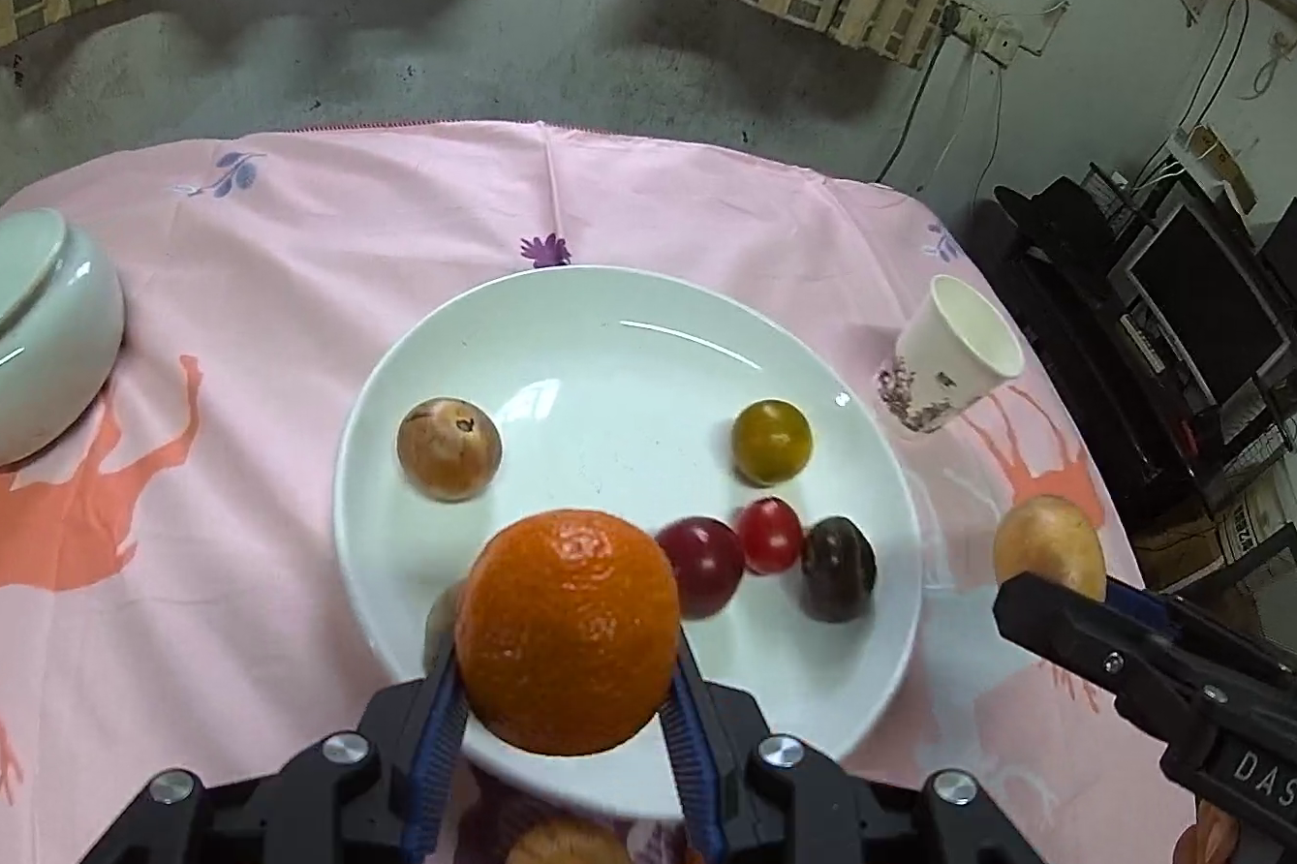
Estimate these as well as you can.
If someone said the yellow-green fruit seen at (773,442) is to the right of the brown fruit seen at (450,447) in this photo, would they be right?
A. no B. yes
B
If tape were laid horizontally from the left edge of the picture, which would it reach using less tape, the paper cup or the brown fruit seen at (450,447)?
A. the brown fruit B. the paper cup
A
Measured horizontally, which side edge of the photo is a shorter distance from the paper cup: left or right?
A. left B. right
B
